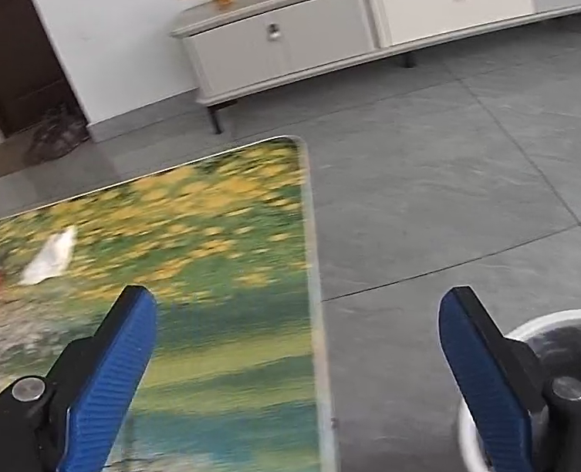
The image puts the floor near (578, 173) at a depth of 96.9 cm.
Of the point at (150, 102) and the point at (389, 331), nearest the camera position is the point at (389, 331).
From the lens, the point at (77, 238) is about 49.2 cm away.
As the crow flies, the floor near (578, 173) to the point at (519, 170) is 15.0 cm.
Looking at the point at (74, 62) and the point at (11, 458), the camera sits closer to the point at (11, 458).
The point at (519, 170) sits 104.8 cm from the camera.
